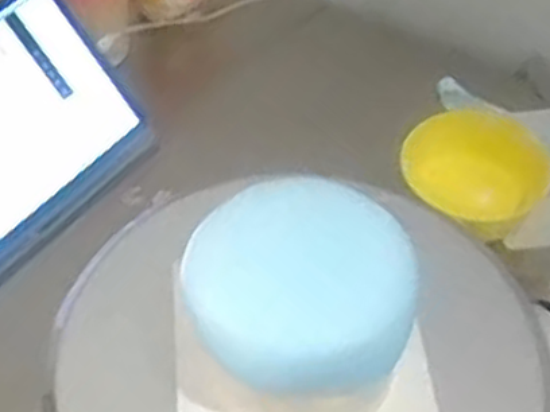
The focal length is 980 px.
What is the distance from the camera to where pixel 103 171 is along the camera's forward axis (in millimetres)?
850

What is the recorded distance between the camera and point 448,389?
591 mm

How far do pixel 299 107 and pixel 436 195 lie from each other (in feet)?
0.694

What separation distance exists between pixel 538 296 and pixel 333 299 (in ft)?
1.020

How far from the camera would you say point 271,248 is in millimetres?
516

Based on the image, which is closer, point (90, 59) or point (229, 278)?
point (229, 278)

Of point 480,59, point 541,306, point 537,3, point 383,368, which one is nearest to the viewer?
point 383,368

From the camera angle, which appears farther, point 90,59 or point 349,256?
point 90,59

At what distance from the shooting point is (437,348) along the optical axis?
0.599m

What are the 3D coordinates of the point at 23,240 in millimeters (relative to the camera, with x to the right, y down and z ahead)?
(-209, 29, 799)

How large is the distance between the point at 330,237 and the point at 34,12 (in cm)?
41.0

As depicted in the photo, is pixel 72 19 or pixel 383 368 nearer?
pixel 383 368

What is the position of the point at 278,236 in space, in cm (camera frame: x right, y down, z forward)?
(0.2, 1.6, 51.8)

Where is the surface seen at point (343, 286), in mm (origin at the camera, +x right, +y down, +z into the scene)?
(35, 41, 509)

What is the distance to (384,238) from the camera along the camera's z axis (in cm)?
51.5

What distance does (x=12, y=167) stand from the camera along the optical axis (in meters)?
0.795

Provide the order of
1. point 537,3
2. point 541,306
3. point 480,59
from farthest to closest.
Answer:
point 480,59, point 537,3, point 541,306

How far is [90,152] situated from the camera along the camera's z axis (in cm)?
83.3

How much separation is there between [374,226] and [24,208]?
1.253 feet

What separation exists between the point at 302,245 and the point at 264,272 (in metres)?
0.025

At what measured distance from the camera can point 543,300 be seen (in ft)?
2.497

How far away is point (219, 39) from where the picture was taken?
0.921 meters

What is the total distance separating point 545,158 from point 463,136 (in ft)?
0.232
